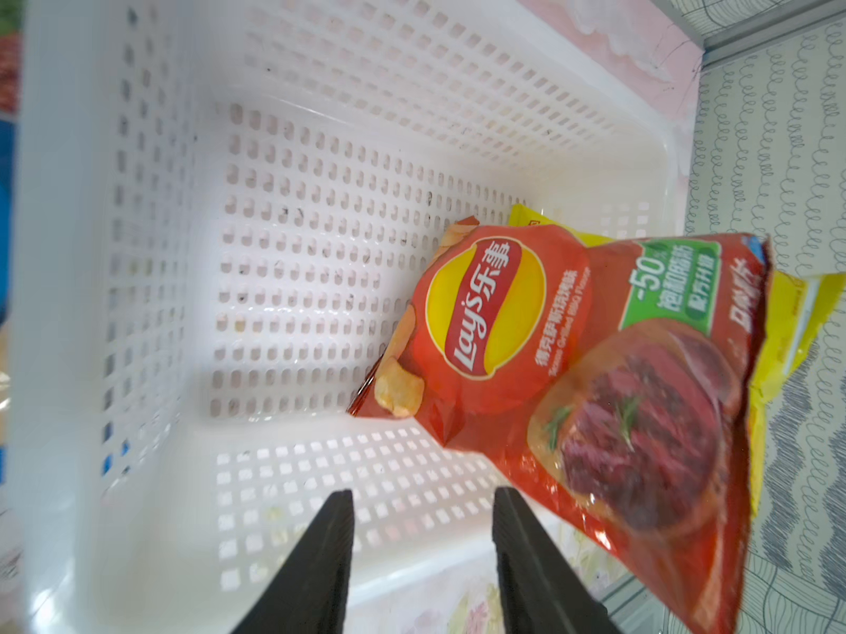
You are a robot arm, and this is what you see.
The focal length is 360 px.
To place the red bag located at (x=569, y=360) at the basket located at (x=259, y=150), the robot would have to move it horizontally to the left in the image.
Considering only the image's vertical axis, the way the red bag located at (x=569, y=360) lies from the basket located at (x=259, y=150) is down.
